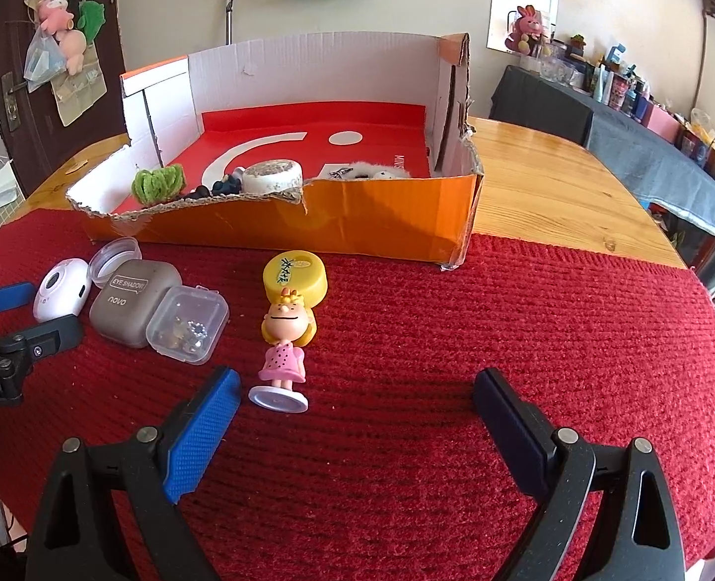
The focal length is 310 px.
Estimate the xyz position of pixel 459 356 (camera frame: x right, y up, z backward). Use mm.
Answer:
(43, -28, -122)

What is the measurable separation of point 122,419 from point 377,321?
126 mm

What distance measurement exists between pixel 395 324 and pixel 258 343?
0.198 ft

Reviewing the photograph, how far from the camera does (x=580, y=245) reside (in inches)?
7.19

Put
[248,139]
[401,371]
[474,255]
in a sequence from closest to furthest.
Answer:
1. [401,371]
2. [474,255]
3. [248,139]

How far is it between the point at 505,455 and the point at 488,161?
270mm

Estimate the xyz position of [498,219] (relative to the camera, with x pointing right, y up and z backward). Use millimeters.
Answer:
(99, 49, -195)

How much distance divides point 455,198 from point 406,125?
0.673 ft

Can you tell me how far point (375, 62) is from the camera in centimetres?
23.8

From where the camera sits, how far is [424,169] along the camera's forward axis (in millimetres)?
224

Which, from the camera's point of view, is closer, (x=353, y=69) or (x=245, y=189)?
(x=245, y=189)

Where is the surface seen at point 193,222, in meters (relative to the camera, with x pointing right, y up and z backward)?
(-0.083, 0.034, -0.136)

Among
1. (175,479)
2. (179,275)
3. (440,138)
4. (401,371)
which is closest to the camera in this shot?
(175,479)

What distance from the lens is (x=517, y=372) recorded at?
0.12 m

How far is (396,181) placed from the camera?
0.364 feet

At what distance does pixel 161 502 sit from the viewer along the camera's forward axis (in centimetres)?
4.2

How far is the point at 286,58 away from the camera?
242 millimetres

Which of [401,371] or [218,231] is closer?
[401,371]

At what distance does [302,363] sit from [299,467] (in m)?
0.04

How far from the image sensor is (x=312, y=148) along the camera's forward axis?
0.843ft

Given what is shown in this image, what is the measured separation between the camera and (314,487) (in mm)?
88

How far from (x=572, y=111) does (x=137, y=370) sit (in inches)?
35.41
